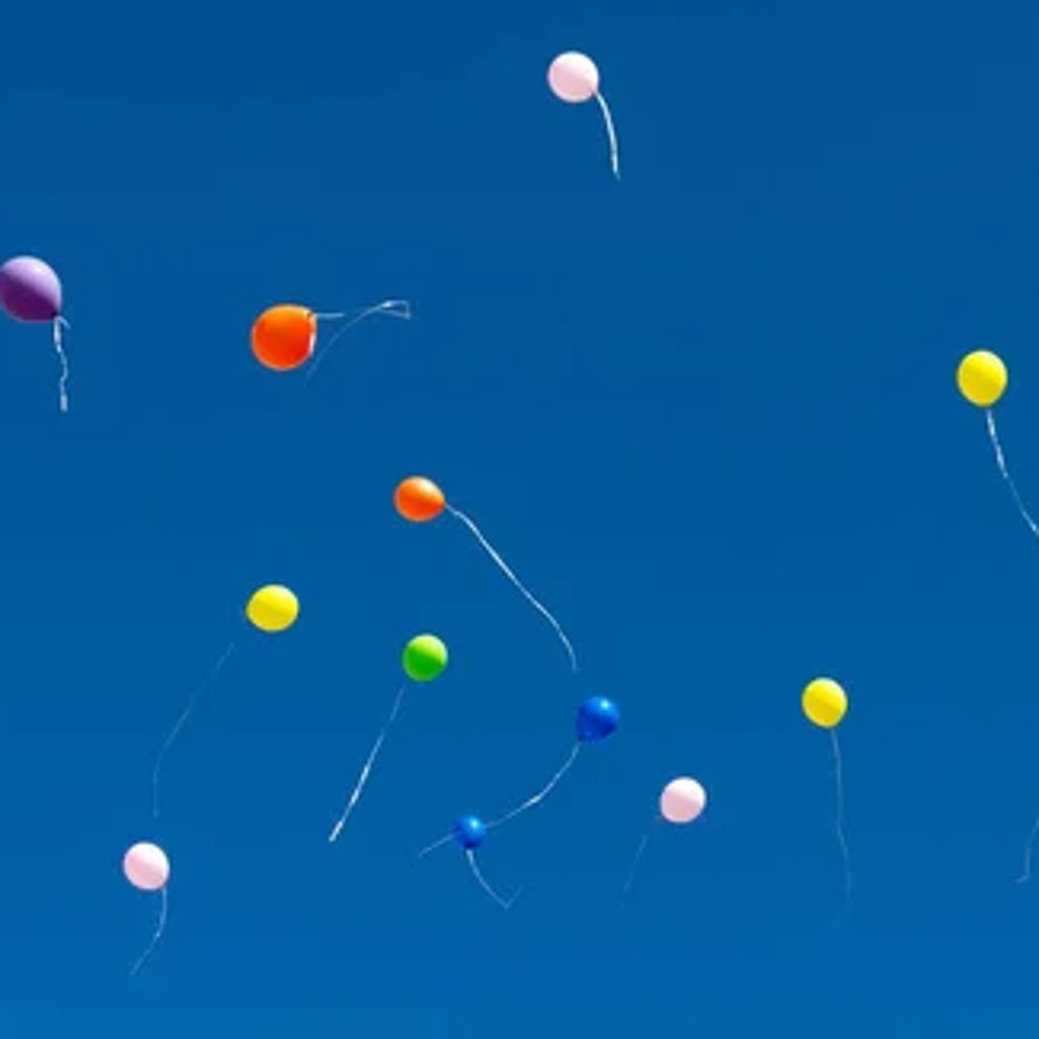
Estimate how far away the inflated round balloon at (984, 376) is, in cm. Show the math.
Endpoints: (983, 349), (983, 409)
Actual span ≈ 32.2 cm
Apparent span = 409 − 349 = 60 px
Focal length ≈ 1940 px
Depth = focal length × actual span ÷ apparent span = 1940 × 32.2 ÷ 60 = 1041.1 cm
